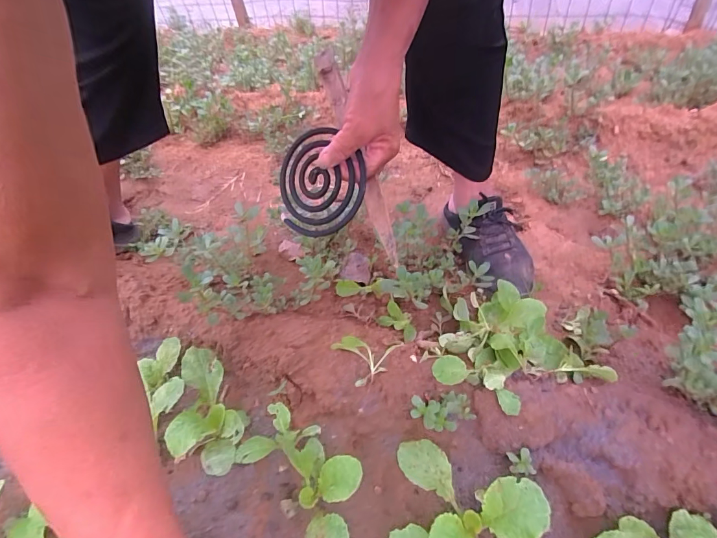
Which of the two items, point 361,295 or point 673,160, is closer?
point 361,295

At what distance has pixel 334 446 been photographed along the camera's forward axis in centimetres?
43.5

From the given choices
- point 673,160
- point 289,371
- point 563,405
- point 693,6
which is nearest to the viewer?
point 563,405

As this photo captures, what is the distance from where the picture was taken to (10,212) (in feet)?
0.56

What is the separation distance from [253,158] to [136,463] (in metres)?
0.82

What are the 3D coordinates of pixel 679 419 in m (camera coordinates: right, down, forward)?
(0.323, 0.151, 0.383)

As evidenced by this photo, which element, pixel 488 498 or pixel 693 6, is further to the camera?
pixel 693 6

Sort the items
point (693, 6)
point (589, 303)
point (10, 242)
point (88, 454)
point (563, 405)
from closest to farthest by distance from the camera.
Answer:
point (10, 242) < point (88, 454) < point (563, 405) < point (589, 303) < point (693, 6)

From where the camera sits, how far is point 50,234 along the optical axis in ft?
0.64

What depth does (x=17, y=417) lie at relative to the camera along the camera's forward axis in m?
0.20

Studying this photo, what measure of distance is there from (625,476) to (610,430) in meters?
0.04

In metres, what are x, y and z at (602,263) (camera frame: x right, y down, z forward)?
(0.403, -0.009, 0.630)

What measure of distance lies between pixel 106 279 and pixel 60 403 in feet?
0.24

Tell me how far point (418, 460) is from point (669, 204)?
2.029 feet

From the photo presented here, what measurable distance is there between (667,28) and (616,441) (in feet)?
5.02

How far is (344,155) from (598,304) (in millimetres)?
428

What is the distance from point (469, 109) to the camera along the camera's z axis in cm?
52.0

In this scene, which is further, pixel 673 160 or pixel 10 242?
pixel 673 160

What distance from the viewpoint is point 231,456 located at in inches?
14.88

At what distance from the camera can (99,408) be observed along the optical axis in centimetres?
21.8

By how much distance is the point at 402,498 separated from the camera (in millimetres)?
398

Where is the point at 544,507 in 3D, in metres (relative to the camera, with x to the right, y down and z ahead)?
(0.153, 0.196, 0.314)

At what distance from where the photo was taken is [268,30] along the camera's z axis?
1624mm
